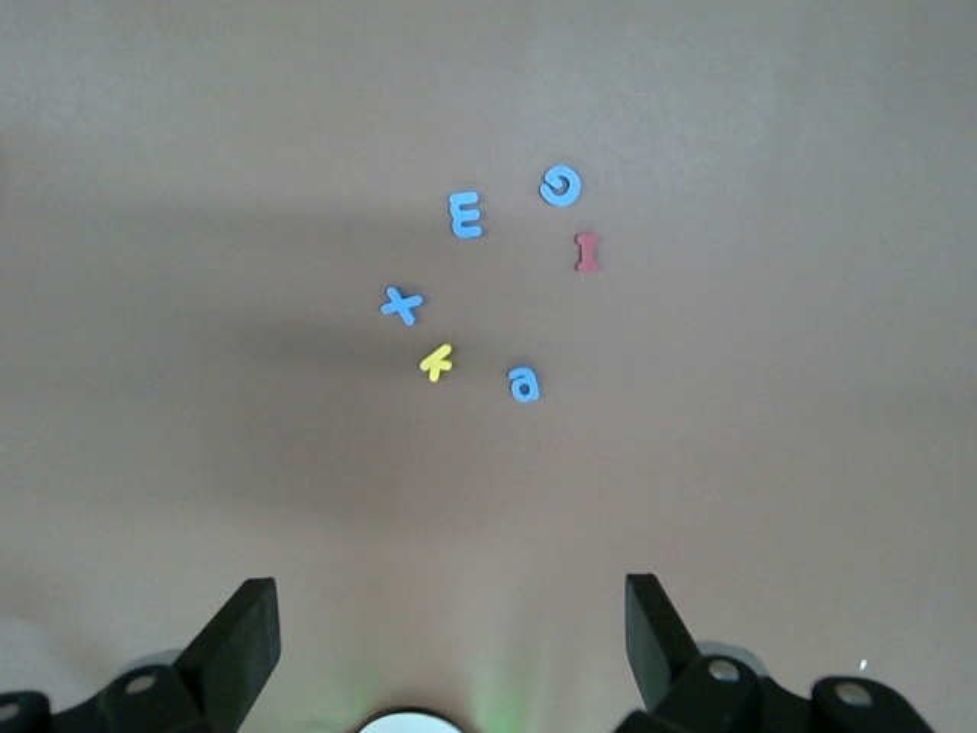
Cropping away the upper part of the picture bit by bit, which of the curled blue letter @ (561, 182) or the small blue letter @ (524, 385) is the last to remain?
The small blue letter.
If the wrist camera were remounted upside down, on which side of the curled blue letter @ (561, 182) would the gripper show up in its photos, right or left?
Right.
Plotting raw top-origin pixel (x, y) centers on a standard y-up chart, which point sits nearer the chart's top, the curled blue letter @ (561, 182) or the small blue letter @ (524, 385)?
The small blue letter.
